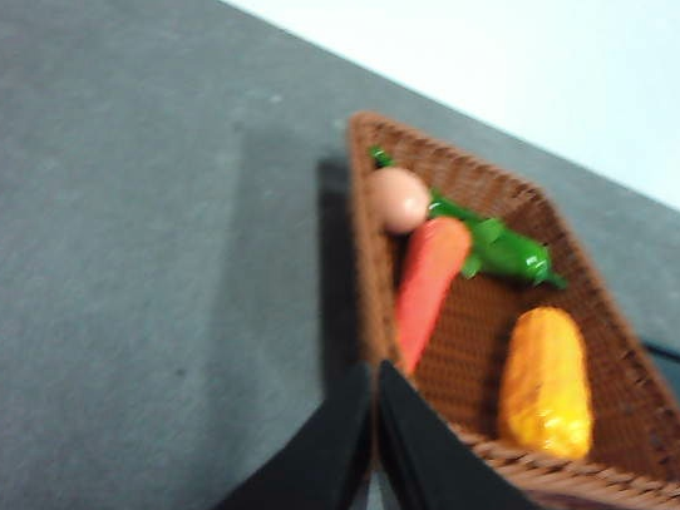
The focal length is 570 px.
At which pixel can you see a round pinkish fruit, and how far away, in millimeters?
(400, 199), 397 millimeters

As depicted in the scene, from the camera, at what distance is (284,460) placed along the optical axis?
0.084 metres

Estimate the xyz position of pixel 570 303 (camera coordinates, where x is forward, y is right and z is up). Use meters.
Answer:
(0.399, 0.164, -0.035)

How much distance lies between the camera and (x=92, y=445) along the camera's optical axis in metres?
0.229

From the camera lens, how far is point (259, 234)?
1.219ft

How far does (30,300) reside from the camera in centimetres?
26.5

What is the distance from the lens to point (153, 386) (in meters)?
0.259

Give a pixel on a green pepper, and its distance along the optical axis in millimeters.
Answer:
(502, 251), 412 millimeters

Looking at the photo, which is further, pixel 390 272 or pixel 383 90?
pixel 383 90

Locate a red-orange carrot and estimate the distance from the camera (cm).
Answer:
(425,288), 33.2 cm

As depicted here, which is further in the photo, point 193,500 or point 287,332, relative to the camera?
point 287,332

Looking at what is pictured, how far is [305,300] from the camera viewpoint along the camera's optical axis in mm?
344

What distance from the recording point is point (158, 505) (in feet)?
0.731

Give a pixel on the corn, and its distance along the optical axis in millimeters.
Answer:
(548, 382), 294 millimeters

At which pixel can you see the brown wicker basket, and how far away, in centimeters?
[378, 253], 29.9 centimeters

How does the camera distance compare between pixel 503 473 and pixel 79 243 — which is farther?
pixel 79 243

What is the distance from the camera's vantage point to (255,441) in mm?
260

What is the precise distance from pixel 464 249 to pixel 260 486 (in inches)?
12.28

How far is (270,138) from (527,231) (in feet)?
0.758

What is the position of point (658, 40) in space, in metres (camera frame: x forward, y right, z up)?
(0.723, 0.418, 0.283)

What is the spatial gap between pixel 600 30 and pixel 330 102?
39.0 cm

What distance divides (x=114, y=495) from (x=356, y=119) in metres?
0.303
